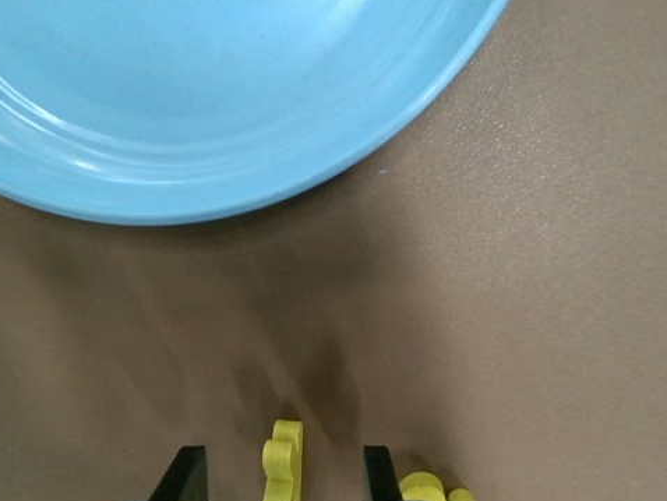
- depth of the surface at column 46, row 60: 0.151 m
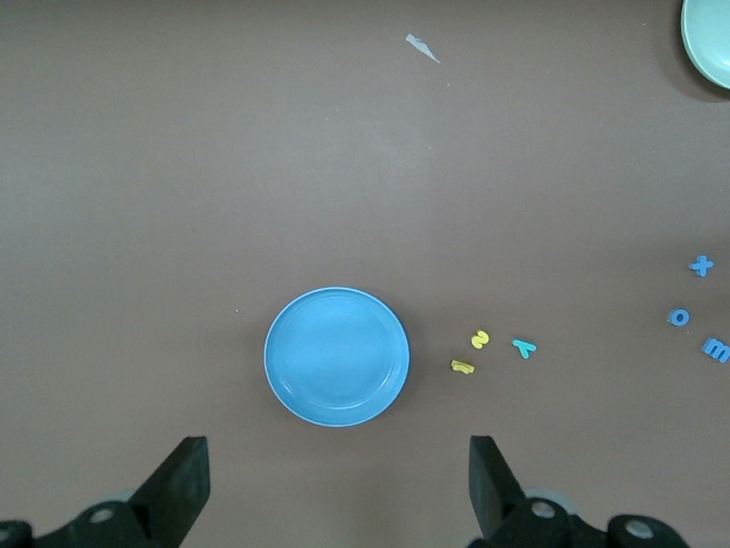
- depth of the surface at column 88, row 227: 0.603 m
